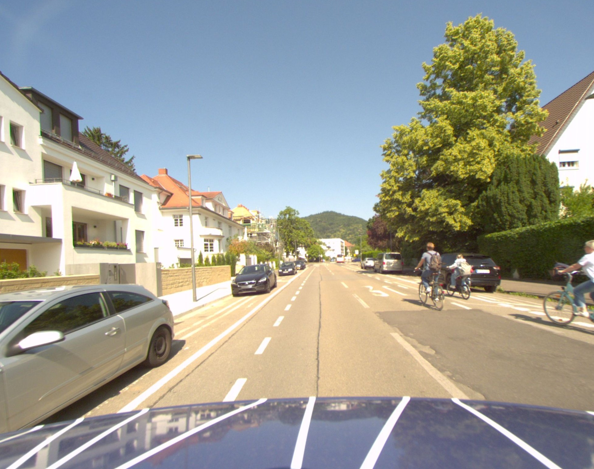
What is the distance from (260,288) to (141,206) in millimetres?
14720

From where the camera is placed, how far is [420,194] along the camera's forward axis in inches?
912

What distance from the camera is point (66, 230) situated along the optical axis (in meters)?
13.9

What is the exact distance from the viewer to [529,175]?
1484 centimetres

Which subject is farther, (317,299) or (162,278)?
(162,278)

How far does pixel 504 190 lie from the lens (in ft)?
50.2

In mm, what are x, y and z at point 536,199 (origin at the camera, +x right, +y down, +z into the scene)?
(13242, -1922, 14757)

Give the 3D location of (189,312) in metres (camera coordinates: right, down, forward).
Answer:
(-3.65, 2.72, 9.59)

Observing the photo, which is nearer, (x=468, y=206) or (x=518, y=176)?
(x=518, y=176)

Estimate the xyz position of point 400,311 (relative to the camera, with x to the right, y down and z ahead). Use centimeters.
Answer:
(302, 223, 766)

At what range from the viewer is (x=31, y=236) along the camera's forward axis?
13853 mm

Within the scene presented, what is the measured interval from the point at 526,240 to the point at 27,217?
78.2 feet

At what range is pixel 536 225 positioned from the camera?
14602 mm

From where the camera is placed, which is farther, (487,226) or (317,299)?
(487,226)

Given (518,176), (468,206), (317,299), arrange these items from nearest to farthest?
(317,299), (518,176), (468,206)

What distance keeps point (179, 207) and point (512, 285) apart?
3293cm

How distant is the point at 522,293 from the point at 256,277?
11180 millimetres

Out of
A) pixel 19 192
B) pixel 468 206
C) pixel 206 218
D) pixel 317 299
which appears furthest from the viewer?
pixel 206 218

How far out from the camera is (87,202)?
604 inches

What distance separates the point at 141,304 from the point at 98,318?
857mm

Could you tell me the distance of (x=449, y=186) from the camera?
60.7ft

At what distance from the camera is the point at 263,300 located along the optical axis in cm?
1168

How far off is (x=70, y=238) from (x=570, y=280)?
60.6 ft
